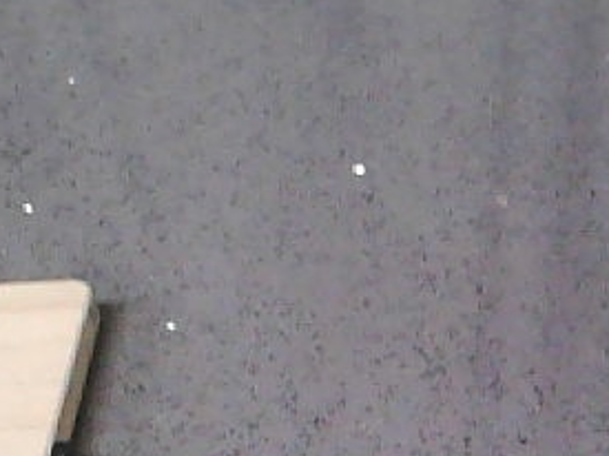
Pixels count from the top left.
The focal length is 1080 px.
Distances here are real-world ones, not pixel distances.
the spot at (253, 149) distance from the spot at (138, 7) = 168 millimeters
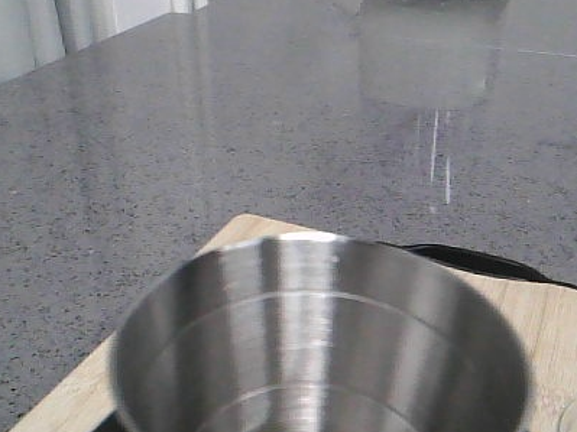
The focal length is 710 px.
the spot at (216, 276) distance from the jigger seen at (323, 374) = 22 millimeters
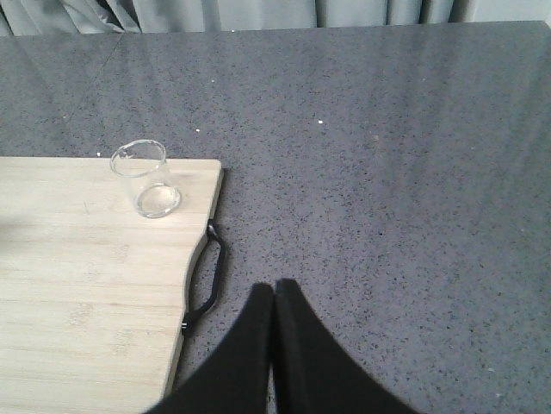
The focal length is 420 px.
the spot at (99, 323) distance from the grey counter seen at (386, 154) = 331 millimeters
